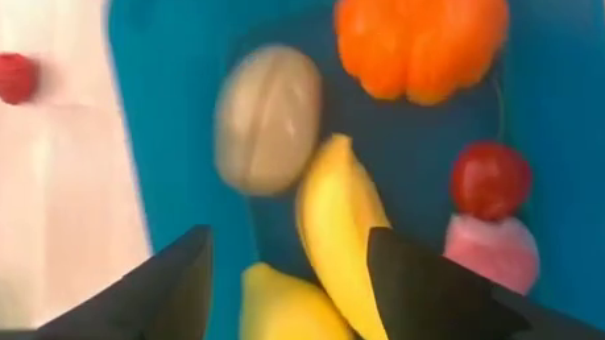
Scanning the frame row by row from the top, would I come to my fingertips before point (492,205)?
No
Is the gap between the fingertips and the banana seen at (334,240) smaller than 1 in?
No
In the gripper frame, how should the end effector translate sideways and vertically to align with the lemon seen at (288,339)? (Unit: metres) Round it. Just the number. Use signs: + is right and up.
(0.01, -0.05)
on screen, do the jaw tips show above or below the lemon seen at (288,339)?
Above
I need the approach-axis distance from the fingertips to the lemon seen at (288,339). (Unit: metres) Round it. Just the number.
0.03
